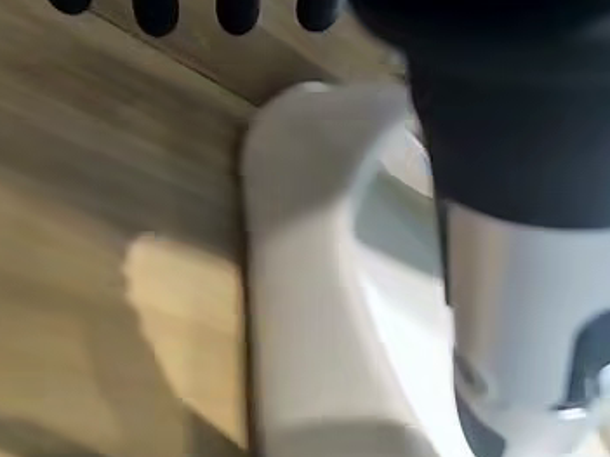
Input: For my depth test, please say which of the spot at x=482, y=437 and the spot at x=117, y=285 is the farther object. Tell me briefly.
Output: The spot at x=117, y=285, by depth.
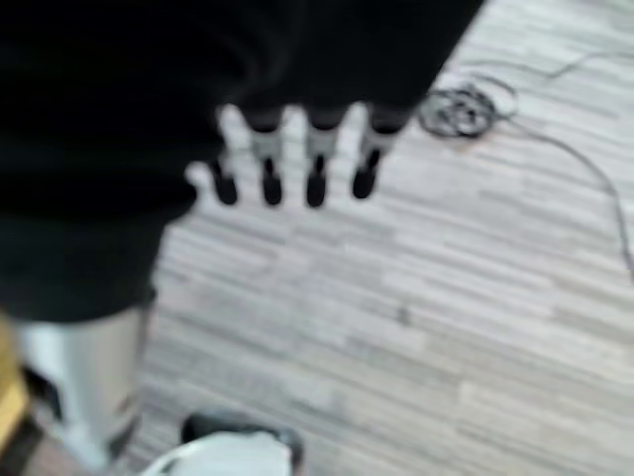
Input: For my depth test, please say which of the spot at x=456, y=165 and the spot at x=581, y=283 is the farther object. Tell me briefly.
Output: The spot at x=456, y=165, by depth.
